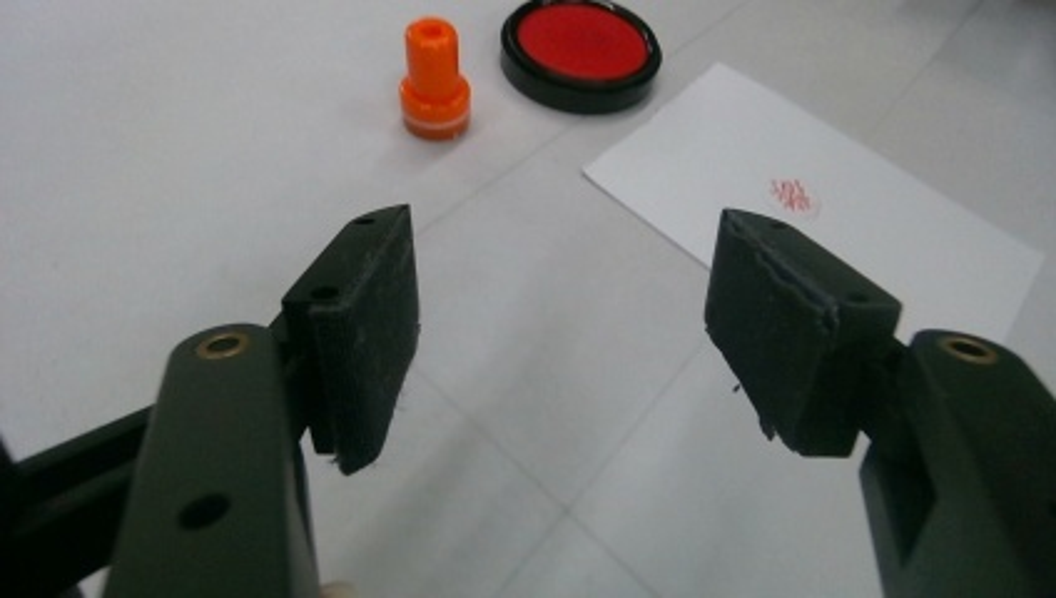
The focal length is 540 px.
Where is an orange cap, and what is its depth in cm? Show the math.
Position in the image: (434, 88)
Endpoints: (404, 78), (464, 78)
Size in pixels = 464 - 404 = 60 px
Real size ~ 2.1 cm
Distance from the camera = focal length * real size / size in pixels = 540 * 2.1 / 60 = 18.9 cm
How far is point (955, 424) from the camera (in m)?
0.061
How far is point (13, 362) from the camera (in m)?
0.139
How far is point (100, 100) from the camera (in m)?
0.193
